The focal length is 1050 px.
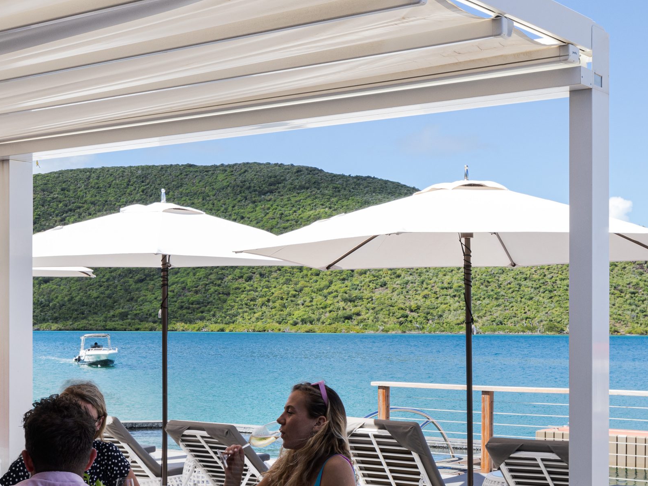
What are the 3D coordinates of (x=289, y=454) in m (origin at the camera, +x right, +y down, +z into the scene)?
(-0.11, 0.73, 3.58)

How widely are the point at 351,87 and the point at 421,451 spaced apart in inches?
109

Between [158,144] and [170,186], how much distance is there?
124 feet

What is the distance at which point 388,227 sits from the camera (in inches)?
235

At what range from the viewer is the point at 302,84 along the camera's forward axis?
160 inches

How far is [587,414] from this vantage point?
145 inches

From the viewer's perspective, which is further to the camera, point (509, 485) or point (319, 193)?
point (319, 193)

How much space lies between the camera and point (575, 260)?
3.74 m

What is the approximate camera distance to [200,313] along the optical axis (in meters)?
49.4

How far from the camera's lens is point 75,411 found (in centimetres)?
258

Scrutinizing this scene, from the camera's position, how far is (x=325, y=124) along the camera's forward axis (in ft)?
14.7

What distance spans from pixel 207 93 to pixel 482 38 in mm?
1259

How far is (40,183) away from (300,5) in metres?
38.2

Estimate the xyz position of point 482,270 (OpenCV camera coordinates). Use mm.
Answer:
(6809, 1198, 44428)

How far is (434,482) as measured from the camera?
20.5 ft

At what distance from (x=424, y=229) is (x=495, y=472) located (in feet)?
5.90

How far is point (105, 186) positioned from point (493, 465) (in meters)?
34.8

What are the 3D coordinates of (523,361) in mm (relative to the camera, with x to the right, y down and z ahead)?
(8917, 5298, 46254)

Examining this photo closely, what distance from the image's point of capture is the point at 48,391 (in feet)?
106
